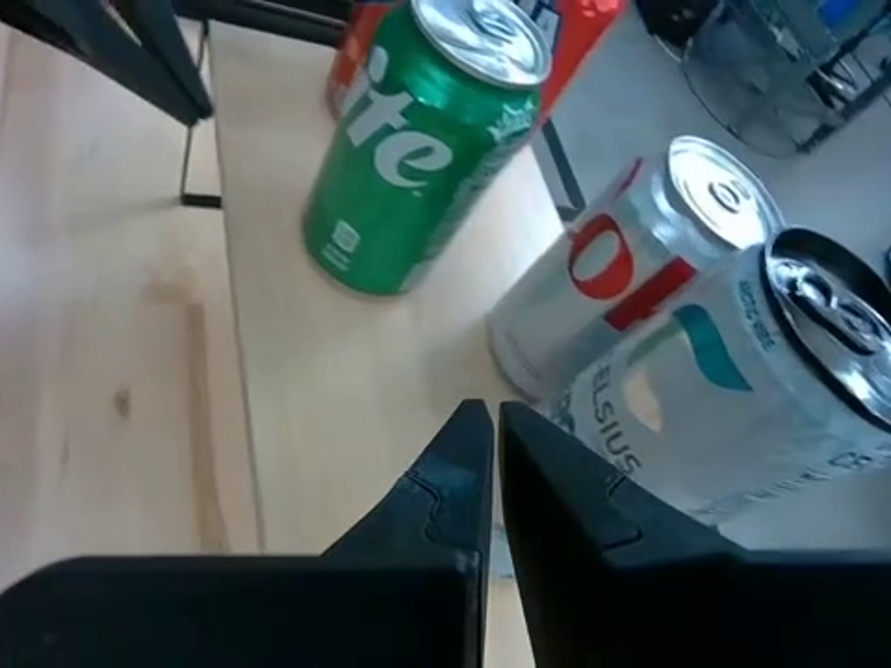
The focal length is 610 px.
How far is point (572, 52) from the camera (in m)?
0.30
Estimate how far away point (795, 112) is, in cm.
329.5
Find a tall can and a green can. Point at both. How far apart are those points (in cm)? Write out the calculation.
Tall can: pixel (685, 210), depth ~ 19.9 cm
Green can: pixel (442, 99), depth ~ 18.9 cm
Gap in the image plane ~ 8.7 cm
Depth gap = 19.9 - 18.9 = 1.0 cm
Total distance = sqrt(gap in the image plane**2 + depth gap**2) = sqrt(8.7**2 + 1.0**2) = 8.8 cm
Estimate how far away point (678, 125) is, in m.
2.80
